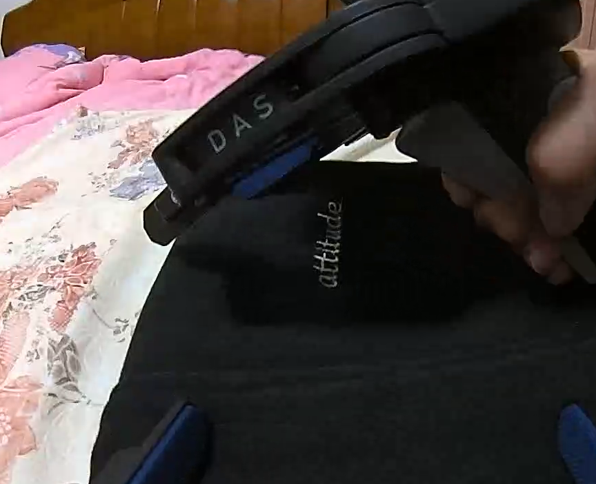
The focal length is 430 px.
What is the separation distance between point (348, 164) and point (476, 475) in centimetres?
18.2

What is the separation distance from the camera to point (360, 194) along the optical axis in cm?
21.5

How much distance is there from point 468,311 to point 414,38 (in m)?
0.10

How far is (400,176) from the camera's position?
224 millimetres

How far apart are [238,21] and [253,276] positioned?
5.420 ft

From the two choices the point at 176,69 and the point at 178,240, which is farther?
the point at 176,69

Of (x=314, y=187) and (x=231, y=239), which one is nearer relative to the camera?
(x=231, y=239)

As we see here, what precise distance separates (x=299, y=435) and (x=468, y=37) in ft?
0.37

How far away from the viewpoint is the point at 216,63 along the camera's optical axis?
1.31 meters

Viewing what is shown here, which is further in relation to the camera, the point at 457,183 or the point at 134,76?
the point at 134,76

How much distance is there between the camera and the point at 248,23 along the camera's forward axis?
153.9 centimetres

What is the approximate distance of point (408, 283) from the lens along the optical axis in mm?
165

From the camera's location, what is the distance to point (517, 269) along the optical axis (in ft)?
0.53

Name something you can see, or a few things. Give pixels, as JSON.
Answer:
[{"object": "black pants", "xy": [454, 360]}]

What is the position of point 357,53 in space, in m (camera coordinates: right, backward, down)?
(0.012, -0.094, -0.045)

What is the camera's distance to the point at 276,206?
0.21 m

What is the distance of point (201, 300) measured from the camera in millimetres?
164

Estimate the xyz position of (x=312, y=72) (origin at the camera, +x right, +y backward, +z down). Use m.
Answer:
(0.002, -0.101, -0.043)
